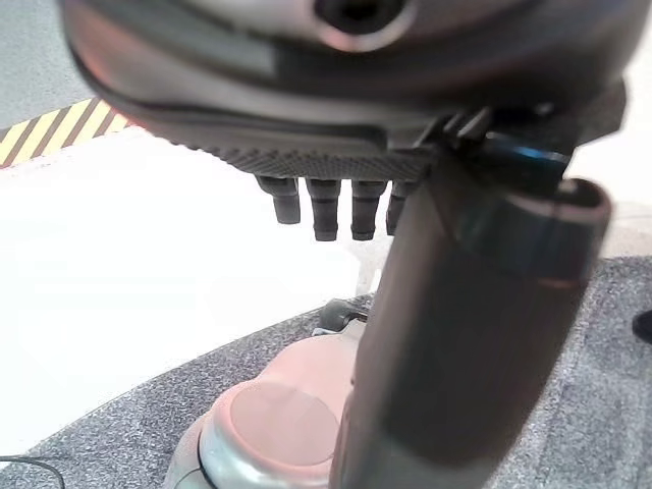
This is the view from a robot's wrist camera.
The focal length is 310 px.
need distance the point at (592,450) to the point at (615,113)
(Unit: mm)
Looks like 591 mm.
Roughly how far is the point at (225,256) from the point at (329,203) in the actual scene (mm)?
Somewhere around 361 mm.
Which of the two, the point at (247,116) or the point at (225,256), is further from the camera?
I think the point at (225,256).
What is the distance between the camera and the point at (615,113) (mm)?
I'd say 63 mm.
